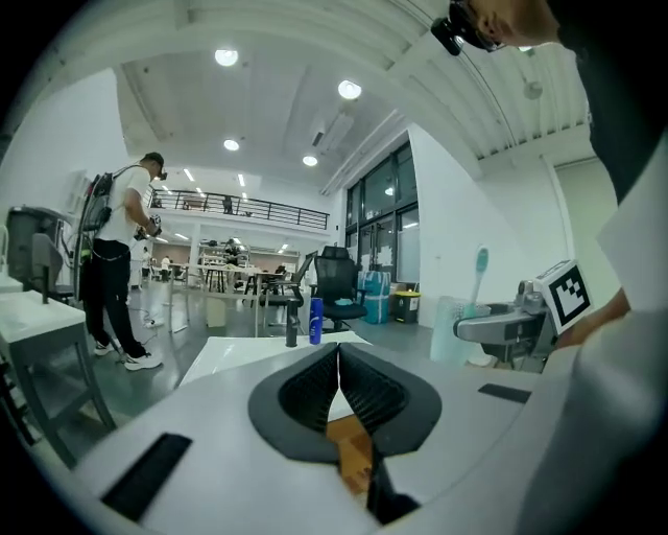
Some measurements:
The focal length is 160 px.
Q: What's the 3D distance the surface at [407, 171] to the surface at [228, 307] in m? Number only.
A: 5.16
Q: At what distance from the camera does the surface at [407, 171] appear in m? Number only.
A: 3.54
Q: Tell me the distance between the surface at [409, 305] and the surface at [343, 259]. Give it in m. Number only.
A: 1.47
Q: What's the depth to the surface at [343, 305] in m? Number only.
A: 1.63
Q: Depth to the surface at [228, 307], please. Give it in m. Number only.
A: 2.61
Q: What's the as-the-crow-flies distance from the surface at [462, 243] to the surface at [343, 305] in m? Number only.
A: 2.08
